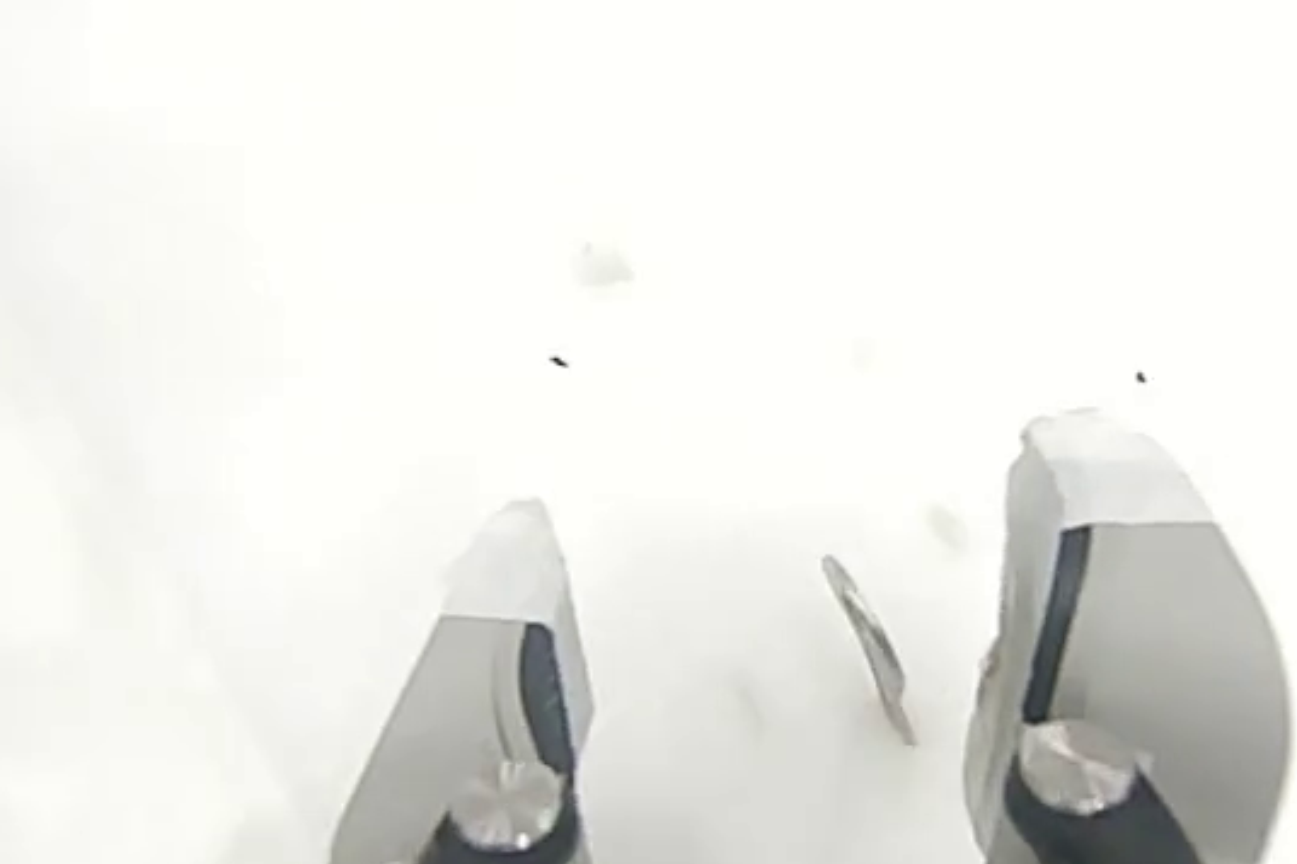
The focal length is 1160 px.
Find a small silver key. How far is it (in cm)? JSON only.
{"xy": [872, 644], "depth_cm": 17.2}
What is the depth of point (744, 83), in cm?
19.2
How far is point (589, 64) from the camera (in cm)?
18.9
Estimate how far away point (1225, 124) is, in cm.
20.3
